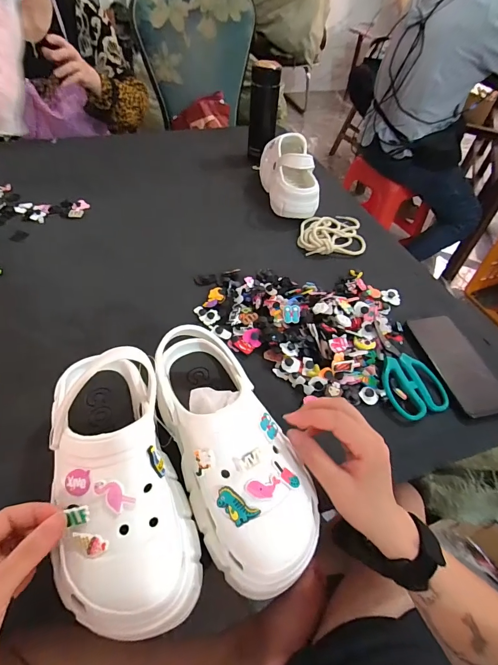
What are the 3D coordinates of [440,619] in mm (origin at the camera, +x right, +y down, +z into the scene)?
(168, 252, 306)

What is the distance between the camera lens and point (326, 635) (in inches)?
20.35

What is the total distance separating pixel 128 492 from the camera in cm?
27.4

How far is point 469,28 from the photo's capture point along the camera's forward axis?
1.120m

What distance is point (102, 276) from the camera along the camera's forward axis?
58.9 centimetres

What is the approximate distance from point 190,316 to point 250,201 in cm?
35.1

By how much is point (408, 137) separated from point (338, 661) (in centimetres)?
152.8

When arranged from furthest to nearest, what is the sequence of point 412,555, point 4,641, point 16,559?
1. point 4,641
2. point 412,555
3. point 16,559

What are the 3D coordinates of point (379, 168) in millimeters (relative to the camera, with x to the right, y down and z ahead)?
(557, -696, 1483)

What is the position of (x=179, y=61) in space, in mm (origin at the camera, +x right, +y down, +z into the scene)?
(-258, -1006, 1295)

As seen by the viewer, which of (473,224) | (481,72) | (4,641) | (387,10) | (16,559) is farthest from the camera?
(387,10)

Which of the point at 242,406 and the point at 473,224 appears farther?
the point at 473,224

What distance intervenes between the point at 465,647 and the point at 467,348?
1.133 ft

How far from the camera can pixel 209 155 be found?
88.4 centimetres

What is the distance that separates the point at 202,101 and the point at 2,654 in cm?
156.1

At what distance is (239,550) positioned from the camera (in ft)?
0.902

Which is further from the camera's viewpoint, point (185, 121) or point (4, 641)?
point (185, 121)

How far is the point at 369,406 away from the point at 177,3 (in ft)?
4.802

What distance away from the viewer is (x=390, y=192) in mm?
1538

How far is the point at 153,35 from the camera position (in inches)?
47.61

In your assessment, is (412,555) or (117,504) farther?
(412,555)

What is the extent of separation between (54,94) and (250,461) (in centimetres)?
115.2

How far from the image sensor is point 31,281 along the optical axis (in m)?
0.562
